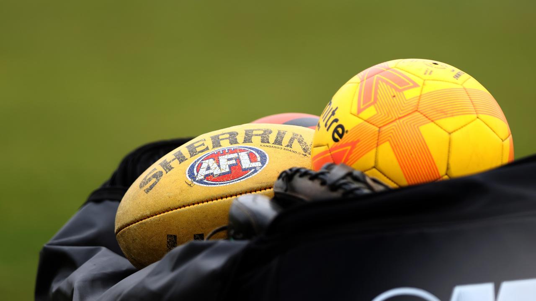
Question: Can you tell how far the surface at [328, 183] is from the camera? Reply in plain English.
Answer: The camera depth at the surface at [328, 183] is 31.0 inches.

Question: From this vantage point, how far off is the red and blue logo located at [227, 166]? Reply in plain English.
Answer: From the look of it, the red and blue logo located at [227, 166] is 39.5 inches from the camera.

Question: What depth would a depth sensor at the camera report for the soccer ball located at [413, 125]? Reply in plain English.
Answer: In this image, the depth of the soccer ball located at [413, 125] is roughly 34.4 inches.

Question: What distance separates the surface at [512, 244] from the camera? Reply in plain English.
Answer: From the look of it, the surface at [512, 244] is 28.8 inches from the camera.

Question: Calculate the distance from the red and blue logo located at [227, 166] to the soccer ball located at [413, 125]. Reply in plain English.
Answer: The Euclidean distance from the red and blue logo located at [227, 166] to the soccer ball located at [413, 125] measures 9.6 inches.

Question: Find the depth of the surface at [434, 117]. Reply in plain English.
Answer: From the lens, the surface at [434, 117] is about 34.5 inches away.

